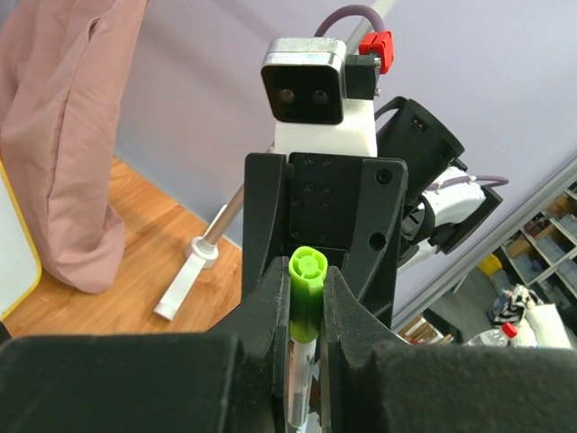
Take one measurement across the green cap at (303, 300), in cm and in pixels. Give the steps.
Real span ≈ 3.1 cm
Opposite edges: (299, 342), (310, 247)
Apparent span = √((310 − 299)² + (342 − 247)²) = 96 px
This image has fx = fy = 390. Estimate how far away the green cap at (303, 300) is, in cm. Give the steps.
Distance = focal length × real span ÷ apparent span = 390 × 3.1 ÷ 96 = 12.6 cm
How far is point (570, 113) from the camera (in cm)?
70.2
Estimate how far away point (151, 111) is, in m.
0.811
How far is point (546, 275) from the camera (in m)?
4.699
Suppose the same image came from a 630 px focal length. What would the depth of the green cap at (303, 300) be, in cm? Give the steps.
Distance = focal length × real span ÷ apparent span = 630 × 3.1 ÷ 96 = 20.3 cm
